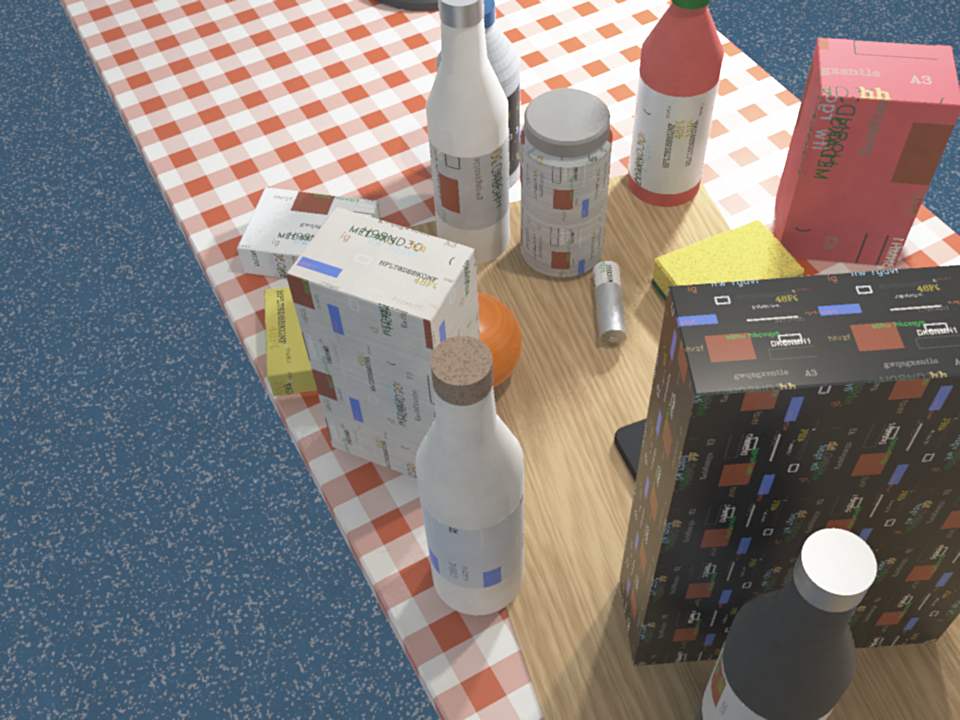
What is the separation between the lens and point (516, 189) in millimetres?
901

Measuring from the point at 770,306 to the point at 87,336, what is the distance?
1.804m

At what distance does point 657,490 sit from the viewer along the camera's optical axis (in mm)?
509

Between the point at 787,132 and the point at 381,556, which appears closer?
the point at 381,556

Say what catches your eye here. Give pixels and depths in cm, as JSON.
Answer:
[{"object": "battery", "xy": [609, 304], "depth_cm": 79.0}]

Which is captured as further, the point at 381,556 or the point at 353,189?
the point at 353,189

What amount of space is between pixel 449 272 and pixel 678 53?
29.6cm

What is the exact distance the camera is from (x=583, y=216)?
77.7 cm

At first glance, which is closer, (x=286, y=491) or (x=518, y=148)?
(x=518, y=148)

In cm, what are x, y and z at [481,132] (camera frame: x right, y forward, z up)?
(0.1, 74.0, 16.2)

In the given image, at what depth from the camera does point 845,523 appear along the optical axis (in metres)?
0.506

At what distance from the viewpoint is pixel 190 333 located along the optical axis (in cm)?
200.4

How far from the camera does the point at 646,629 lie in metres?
0.595

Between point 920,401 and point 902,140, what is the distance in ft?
1.223

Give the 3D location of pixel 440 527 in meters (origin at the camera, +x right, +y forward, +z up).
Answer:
(-0.022, 0.581, -0.094)

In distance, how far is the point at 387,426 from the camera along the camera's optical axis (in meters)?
0.686

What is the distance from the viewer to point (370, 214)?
2.773 feet

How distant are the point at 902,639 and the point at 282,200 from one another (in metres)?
0.565
